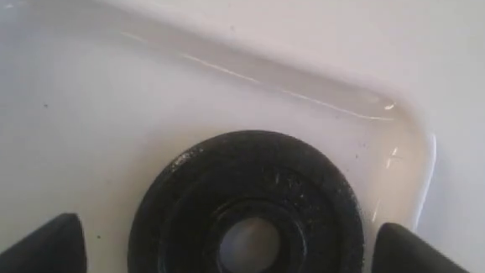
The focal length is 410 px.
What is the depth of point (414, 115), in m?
0.181
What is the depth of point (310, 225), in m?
0.164
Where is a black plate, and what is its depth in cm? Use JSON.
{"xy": [251, 167], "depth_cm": 15.8}
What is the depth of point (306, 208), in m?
0.163
